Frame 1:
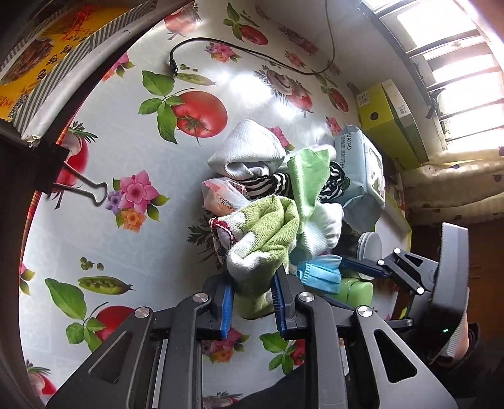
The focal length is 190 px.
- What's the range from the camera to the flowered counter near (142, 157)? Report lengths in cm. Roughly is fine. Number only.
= 16
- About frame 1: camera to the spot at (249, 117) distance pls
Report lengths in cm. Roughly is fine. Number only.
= 23
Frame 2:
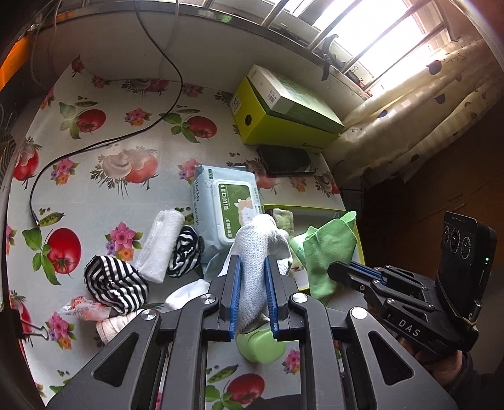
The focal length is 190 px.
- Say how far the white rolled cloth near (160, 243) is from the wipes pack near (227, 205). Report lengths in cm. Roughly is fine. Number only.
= 10
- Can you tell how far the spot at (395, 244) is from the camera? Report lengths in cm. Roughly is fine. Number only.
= 87
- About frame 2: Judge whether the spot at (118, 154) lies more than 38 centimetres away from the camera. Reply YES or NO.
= NO
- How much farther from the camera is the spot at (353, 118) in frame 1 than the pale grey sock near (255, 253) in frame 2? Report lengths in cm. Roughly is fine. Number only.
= 27
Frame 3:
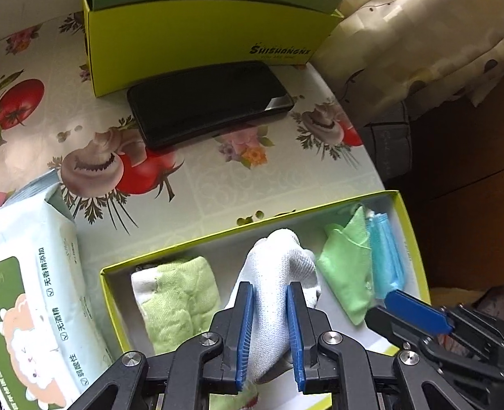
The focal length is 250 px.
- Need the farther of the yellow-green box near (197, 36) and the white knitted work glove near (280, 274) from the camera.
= yellow-green box
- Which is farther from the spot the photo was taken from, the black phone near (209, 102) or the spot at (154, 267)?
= black phone near (209, 102)
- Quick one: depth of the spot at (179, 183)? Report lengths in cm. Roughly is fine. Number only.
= 20
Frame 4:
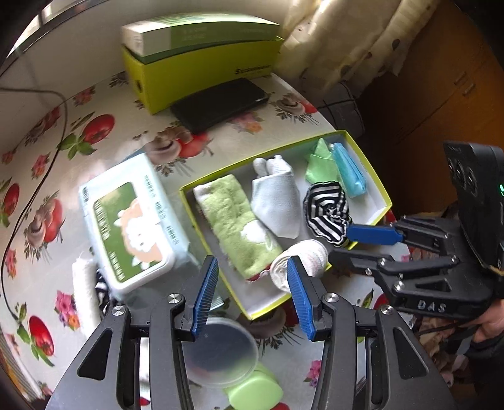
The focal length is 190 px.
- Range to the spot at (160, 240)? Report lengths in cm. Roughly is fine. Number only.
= 14
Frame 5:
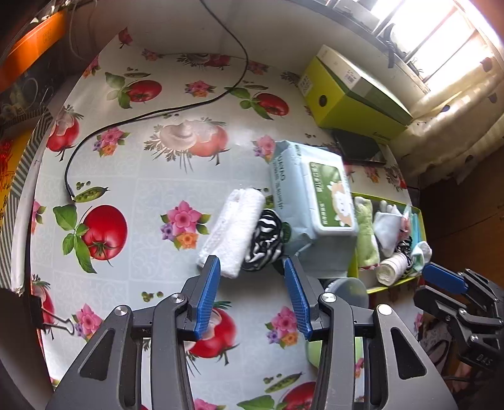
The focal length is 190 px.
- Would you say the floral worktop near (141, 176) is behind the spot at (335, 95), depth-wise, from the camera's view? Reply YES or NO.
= NO
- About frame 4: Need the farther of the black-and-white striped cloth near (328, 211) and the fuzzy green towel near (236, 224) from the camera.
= black-and-white striped cloth
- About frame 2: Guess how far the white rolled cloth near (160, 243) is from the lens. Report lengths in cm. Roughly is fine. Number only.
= 23
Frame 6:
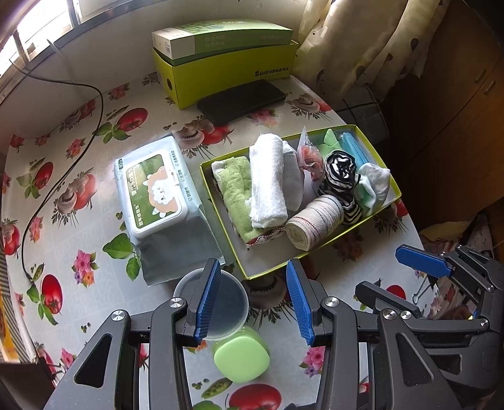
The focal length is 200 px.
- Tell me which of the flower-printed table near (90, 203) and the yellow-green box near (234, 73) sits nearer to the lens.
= flower-printed table
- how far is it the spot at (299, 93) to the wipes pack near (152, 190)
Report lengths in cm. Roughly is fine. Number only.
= 36
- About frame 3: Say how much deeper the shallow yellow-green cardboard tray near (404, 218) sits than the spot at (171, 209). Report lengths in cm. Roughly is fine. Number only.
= 5
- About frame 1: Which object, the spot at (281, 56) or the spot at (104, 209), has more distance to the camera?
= spot at (281, 56)
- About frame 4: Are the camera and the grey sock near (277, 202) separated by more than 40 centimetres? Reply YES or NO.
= NO
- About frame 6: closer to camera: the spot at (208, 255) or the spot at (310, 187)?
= spot at (208, 255)
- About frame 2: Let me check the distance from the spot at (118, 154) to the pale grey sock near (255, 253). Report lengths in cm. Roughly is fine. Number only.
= 31
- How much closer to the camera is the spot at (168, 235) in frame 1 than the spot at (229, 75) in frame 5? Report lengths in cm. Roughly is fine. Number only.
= 16
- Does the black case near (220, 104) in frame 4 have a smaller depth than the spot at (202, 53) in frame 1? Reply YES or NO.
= NO
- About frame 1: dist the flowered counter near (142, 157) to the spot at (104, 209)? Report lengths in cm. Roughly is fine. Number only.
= 6
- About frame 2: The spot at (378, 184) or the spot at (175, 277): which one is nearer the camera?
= spot at (175, 277)
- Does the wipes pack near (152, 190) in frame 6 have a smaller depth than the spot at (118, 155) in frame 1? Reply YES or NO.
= NO
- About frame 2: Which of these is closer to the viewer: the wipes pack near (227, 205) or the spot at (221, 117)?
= wipes pack near (227, 205)
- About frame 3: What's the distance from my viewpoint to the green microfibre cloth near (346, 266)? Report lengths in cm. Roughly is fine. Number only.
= 20
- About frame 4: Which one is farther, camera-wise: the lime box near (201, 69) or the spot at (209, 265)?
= lime box near (201, 69)
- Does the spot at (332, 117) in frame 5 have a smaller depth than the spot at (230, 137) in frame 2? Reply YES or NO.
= YES
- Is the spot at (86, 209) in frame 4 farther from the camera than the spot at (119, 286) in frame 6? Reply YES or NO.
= NO
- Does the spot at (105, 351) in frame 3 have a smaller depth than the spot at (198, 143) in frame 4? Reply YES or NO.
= YES
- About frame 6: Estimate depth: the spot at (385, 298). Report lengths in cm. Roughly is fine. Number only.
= 10
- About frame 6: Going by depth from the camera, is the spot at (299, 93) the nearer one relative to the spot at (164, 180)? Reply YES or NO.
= NO
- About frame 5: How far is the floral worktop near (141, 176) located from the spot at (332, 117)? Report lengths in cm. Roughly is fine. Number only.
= 35
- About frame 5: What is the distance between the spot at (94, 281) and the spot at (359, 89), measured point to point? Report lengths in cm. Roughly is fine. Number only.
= 49
